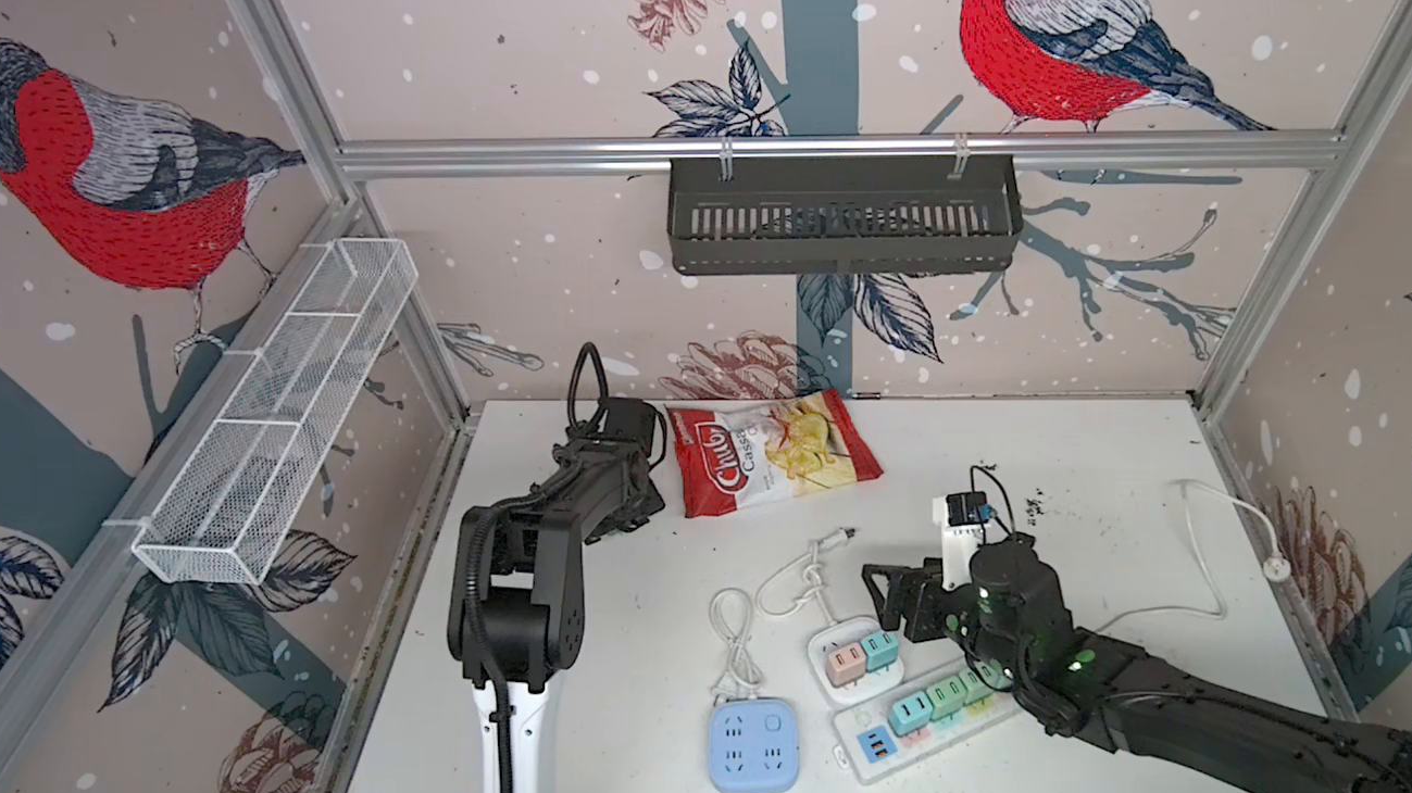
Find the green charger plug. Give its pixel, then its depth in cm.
(942, 699), 84.9 cm
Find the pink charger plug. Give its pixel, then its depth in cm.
(845, 667), 87.5 cm
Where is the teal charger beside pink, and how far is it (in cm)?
(879, 650), 88.6 cm
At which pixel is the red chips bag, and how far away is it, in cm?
(729, 456), 109.8 cm
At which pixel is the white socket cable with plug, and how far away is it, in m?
(842, 535), 1.046 m
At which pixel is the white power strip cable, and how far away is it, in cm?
(1276, 568), 101.7 cm
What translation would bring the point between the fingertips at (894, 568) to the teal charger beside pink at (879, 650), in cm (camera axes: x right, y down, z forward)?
-1.1, 9.6, 3.9
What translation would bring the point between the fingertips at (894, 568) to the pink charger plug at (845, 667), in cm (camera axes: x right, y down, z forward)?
-5.1, 11.3, 2.8
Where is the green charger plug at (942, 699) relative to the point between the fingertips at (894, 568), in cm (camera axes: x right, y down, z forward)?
5.3, 14.0, 0.2
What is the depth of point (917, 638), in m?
0.75
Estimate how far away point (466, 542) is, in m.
0.63
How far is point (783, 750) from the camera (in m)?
0.86
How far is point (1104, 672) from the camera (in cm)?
62.0
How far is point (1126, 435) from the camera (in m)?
1.19
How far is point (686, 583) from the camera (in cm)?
103.4
